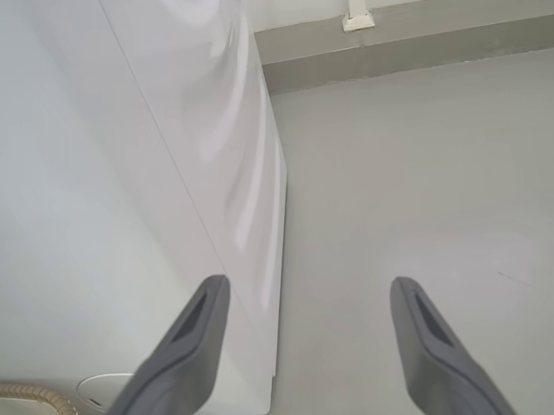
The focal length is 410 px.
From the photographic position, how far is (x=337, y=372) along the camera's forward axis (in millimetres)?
437

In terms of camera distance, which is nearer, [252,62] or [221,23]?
[221,23]

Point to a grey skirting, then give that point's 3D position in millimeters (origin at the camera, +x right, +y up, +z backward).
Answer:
(515, 16), at (517, 415, -899)

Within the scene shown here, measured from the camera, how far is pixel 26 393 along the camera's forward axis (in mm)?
341

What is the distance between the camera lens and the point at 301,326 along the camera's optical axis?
495 mm

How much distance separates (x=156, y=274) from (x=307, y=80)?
833 millimetres

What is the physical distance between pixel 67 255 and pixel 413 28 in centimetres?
94.6

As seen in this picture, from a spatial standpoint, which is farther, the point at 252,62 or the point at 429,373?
the point at 252,62

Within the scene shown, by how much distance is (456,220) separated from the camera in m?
0.58

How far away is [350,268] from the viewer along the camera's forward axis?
21.66 inches

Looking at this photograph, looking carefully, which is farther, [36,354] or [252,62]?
[252,62]

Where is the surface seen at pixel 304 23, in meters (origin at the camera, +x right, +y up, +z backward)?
(0.072, 0.478, -1.121)

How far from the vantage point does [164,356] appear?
0.08 meters

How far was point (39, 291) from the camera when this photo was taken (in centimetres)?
26.4

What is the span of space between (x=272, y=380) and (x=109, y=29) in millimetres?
378

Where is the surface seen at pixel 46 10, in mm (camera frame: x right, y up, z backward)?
(-86, 73, -162)

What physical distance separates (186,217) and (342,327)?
294 millimetres

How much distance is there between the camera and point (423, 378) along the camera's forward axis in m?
0.08
